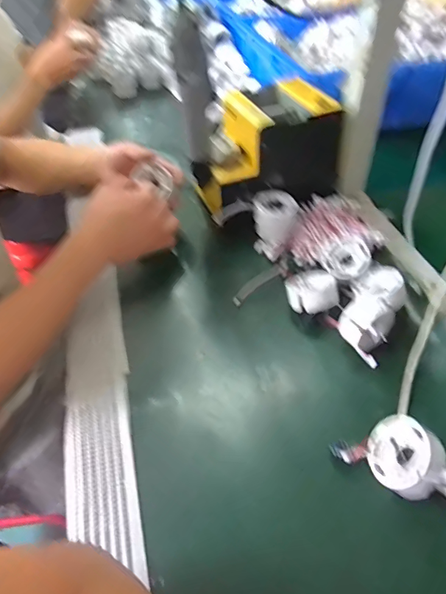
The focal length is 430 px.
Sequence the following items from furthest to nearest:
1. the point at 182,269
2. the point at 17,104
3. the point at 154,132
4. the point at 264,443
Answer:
the point at 154,132
the point at 17,104
the point at 182,269
the point at 264,443

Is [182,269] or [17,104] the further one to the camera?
[17,104]

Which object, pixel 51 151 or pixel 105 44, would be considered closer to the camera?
pixel 51 151

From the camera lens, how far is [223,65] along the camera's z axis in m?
1.04

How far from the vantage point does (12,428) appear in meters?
0.57

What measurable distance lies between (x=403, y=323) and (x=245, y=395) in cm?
19.2

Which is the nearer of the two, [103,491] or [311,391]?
[103,491]

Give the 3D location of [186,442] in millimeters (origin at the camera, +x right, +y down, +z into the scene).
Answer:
(-41, 164, 490)

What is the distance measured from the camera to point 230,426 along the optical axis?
48.8 cm

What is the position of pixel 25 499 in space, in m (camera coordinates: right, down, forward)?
(-0.258, 0.266, 0.570)

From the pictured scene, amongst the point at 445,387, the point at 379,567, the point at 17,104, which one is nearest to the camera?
the point at 379,567

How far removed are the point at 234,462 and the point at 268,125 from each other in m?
0.40

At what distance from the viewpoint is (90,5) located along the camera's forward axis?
4.178 ft

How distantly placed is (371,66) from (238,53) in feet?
2.04

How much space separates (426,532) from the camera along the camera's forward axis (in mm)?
344

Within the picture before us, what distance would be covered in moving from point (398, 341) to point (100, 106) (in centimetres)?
90.2

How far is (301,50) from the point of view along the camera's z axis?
99.5 cm

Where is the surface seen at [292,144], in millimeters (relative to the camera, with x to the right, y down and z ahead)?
(92, -200, 571)

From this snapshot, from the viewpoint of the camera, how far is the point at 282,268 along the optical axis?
546 millimetres

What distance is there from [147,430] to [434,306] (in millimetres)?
344

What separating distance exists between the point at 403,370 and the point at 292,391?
11.9cm

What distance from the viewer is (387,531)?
357 millimetres

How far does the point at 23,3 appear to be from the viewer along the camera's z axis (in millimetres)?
1111
